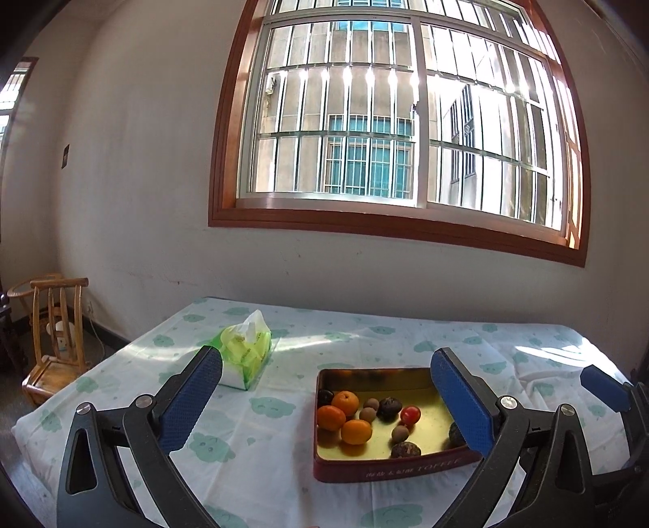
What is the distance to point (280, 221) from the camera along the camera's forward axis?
803mm

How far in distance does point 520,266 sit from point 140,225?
5.283ft

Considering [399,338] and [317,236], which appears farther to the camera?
[317,236]

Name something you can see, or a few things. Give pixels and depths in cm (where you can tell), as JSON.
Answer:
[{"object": "red cherry tomato", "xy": [409, 416], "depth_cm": 30.1}, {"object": "red toffee tin", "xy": [390, 470], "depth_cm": 20.8}, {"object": "wooden chair", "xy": [56, 336]}]

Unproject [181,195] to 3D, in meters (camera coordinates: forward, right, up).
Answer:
(0.863, -0.589, 0.328)

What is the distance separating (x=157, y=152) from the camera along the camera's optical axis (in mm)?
846

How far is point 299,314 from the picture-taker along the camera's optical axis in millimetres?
675

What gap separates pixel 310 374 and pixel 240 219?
60.8cm

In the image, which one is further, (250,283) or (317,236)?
(250,283)

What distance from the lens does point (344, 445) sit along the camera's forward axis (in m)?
0.27

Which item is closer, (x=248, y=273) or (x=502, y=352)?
(x=502, y=352)

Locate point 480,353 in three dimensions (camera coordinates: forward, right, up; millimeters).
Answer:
(495, 371, -186)

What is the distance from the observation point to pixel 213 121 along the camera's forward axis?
2.533 ft

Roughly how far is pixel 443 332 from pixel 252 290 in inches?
25.72

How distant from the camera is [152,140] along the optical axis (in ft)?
2.75

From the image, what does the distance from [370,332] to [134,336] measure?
1.37 meters

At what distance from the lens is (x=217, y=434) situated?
0.871 feet

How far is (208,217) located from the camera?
0.85 meters
